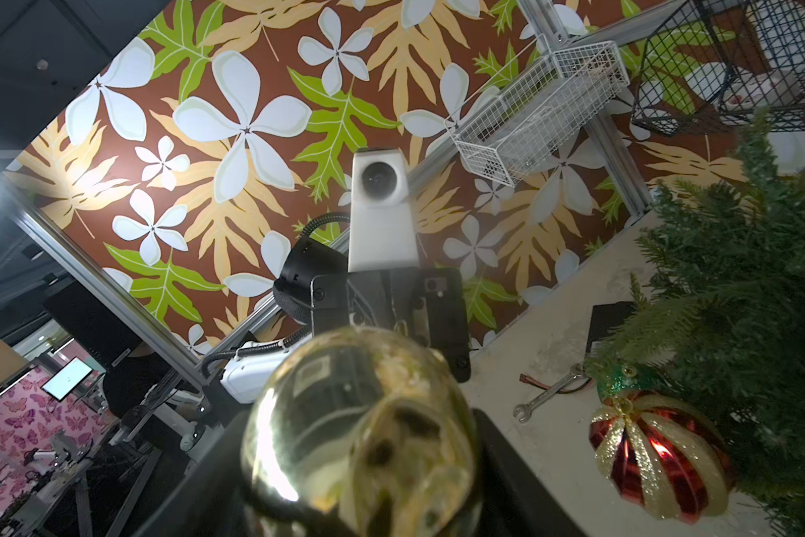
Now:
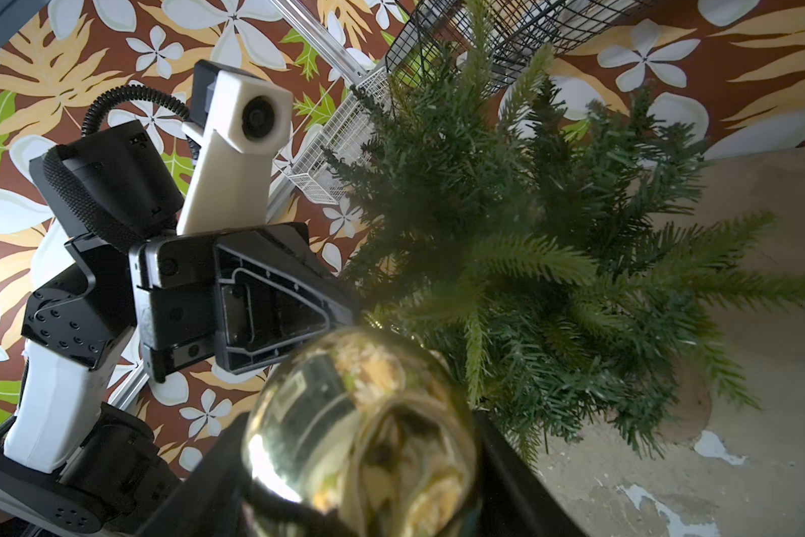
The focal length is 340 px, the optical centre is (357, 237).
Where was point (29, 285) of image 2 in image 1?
[210, 192]
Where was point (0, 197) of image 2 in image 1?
[199, 106]
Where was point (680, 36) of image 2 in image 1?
out of view
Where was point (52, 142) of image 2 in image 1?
[249, 63]
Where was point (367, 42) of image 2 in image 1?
[592, 3]
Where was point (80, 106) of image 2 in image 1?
[276, 28]
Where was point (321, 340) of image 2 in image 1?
moved
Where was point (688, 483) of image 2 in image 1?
out of view
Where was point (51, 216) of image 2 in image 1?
[237, 133]
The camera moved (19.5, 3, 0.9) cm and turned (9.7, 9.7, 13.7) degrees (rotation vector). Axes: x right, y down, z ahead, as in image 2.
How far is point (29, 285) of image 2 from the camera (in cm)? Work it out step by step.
Same point in image 1: (210, 192)
Lens distortion: small
Without the rotation = (210, 192) rotated by (-9.7, -9.7, -13.7) degrees = (136, 295)
Shift in x = 136 - 29 = 107 px
Pixels from centre = 136 - 357 = -221 px
Depth = (focal length · move right - pixels from centre · move ahead) / shift = (340 · 19.5 - (-221) · 0.9) / 107 = (6630 - (-198.9)) / 107 = 6828.9 / 107 = 63.8 cm
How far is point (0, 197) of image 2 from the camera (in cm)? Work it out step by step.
Same point in image 1: (199, 106)
Lens distortion: small, but non-square pixels can throw off triangulation
Depth by eye ≈ 61.4 cm
